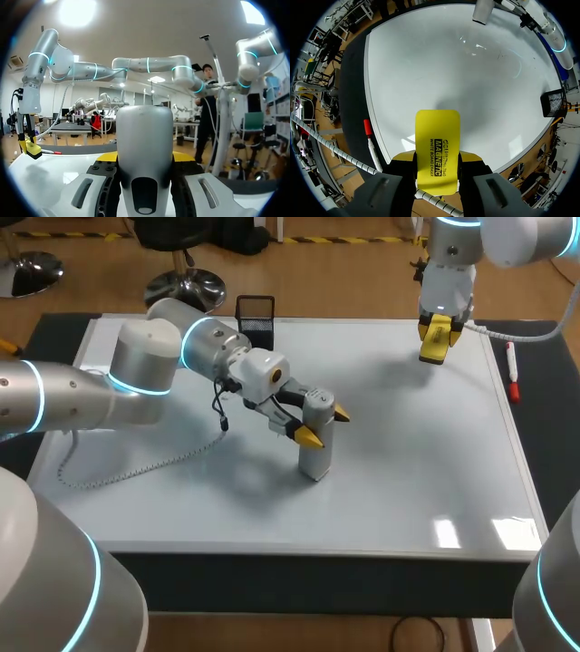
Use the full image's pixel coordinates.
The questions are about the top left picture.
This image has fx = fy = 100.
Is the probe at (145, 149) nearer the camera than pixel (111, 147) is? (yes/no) Yes
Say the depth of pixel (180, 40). 166.4 centimetres
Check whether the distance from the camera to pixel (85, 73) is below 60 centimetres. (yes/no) Yes
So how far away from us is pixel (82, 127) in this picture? 127.2 centimetres
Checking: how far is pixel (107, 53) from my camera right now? 213.3 centimetres
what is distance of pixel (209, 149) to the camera 201.1 centimetres
